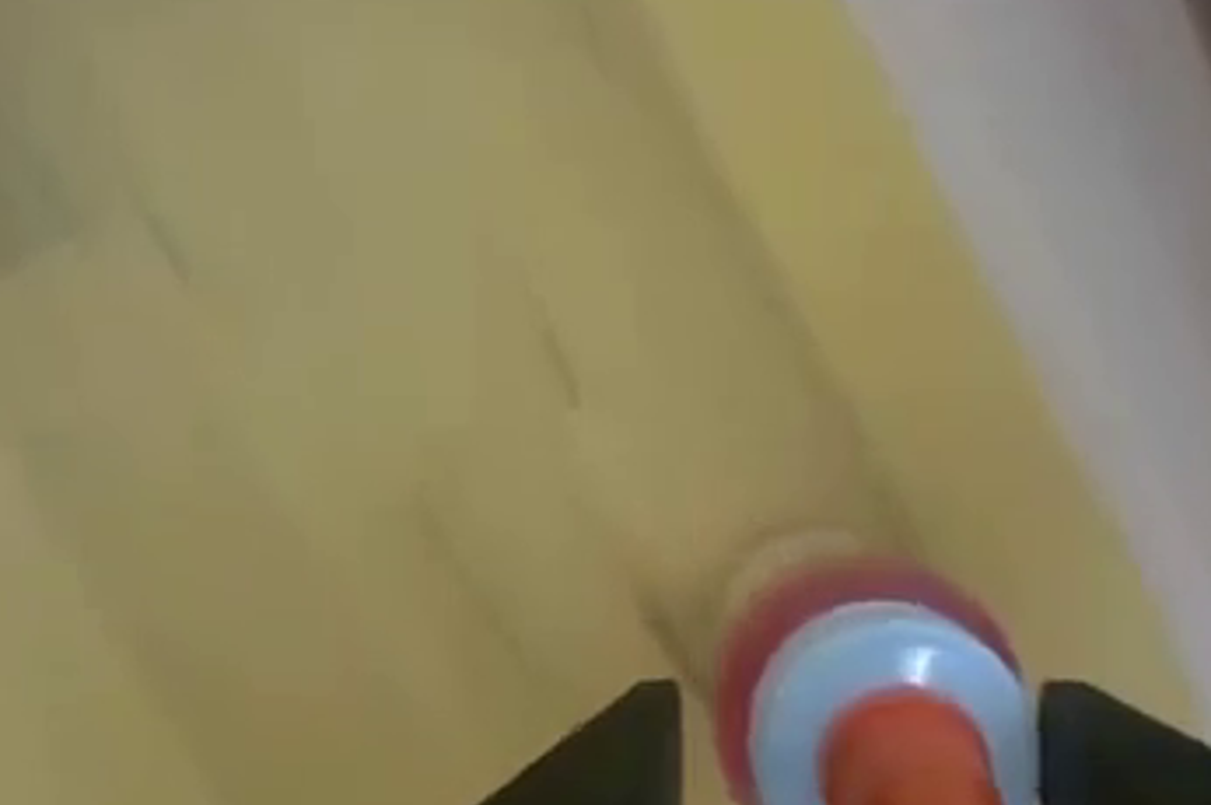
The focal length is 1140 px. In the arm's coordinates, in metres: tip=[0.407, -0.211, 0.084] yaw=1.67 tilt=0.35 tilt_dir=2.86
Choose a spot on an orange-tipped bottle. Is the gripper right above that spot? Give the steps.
Orange-tipped bottle: at (876, 750)
Going straight down, the gripper lands at: (864, 719)
Gap right in the picture ≈ 0.000 m
Gap up in the picture ≈ -0.002 m
Picture right, in the arm's axes = (cos(yaw), sin(yaw)) = (cos(1.67), sin(1.67)) = (-0.099, 0.995)
Picture up, in the arm's axes = (-sin(yaw), cos(yaw)) = (-0.995, -0.099)
Move = gap right × picture right + gap up × picture up = 0.000 × (-0.099, 0.995) + (-0.002) × (-0.995, -0.099) = (0.002, 0.000) m
New position = tip + move = (0.407, -0.211) + (0.002, 0.000) = (0.409, -0.211) m
Length of the move = √(0.002² + 0.000²) = 0.002 m
Lined up (within 0.02 m)? 0.002 < 0.02, so yes
